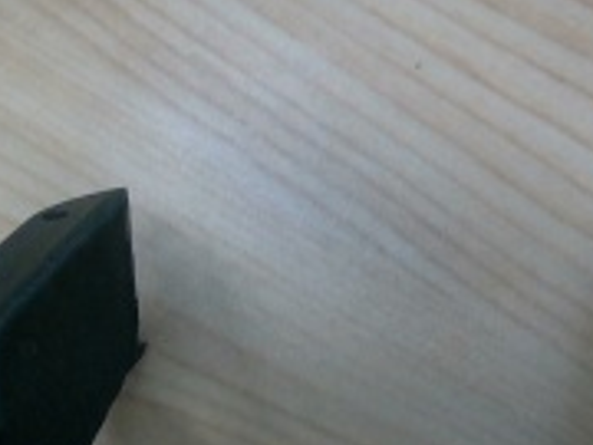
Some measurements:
In this image, is point (252,258) over 3 inches away from the camera?
[A] No
[B] Yes
Answer: [B] Yes
In this image, is point (192,295) over 1.8 inches away from the camera?
[A] No
[B] Yes
Answer: [B] Yes
In this image, is point (93,397) over 5 inches away from the camera?
[A] No
[B] Yes
Answer: [A] No
In this image, is point (103,182) over 10 inches away from the camera?
[A] No
[B] Yes
Answer: [A] No
In this image, is point (400,107) over 2 inches away from the camera?
[A] Yes
[B] No
Answer: [A] Yes
